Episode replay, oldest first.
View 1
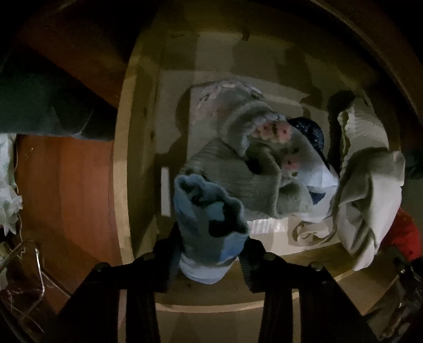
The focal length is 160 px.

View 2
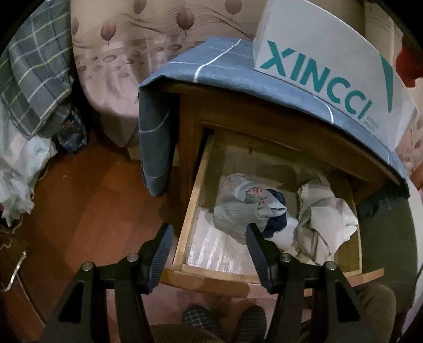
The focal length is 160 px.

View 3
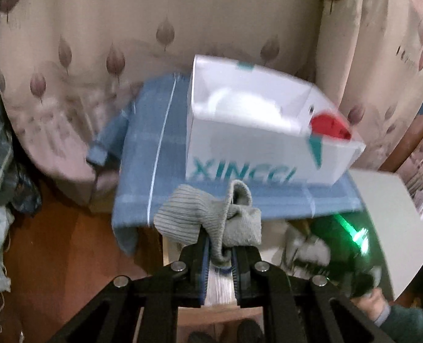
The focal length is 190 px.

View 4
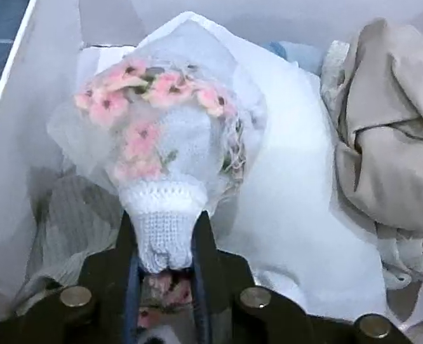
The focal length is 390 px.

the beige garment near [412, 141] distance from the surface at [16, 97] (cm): 16
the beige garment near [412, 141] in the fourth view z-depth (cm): 15
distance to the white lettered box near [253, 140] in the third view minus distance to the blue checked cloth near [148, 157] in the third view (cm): -6
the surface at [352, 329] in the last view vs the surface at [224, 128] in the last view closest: surface at [352, 329] in the last view
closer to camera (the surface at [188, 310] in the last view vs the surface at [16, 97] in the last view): surface at [188, 310] in the last view
